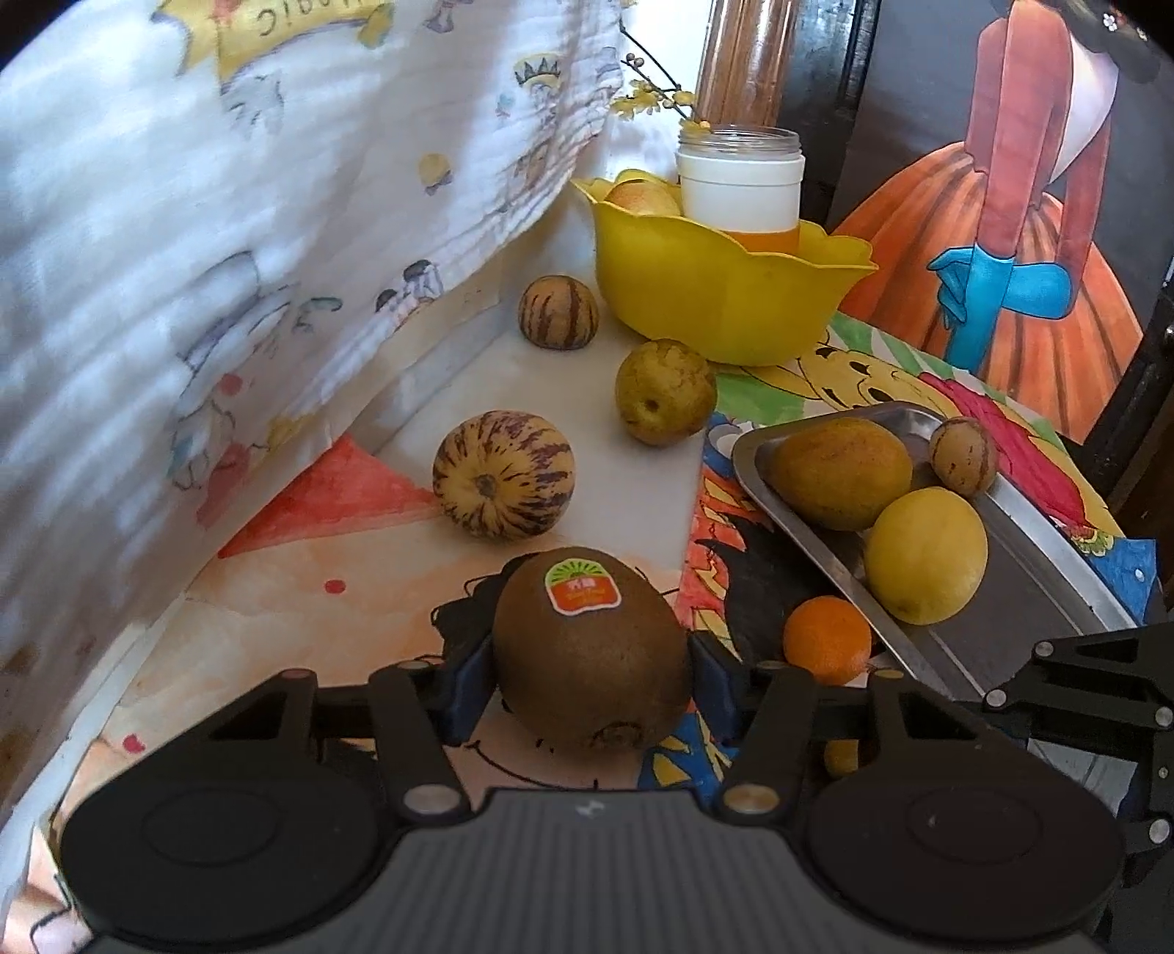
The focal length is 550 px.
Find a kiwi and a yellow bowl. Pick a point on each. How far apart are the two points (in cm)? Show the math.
Kiwi: pixel (588, 647), depth ≈ 12.2 cm
Yellow bowl: pixel (670, 276), depth ≈ 29.6 cm
Offset in the image plane ≈ 17.4 cm
Depth offset = 29.6 - 12.2 = 17.4 cm
Total distance = sqrt(offset in the image plane^2 + depth offset^2) = sqrt(17.4^2 + 17.4^2) = 24.6 cm
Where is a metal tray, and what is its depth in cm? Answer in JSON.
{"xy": [1041, 591], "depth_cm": 23.3}
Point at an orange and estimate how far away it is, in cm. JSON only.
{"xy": [825, 630], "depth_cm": 17.2}
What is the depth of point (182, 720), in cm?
12.4
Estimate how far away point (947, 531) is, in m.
0.186
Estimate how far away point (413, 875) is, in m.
0.046
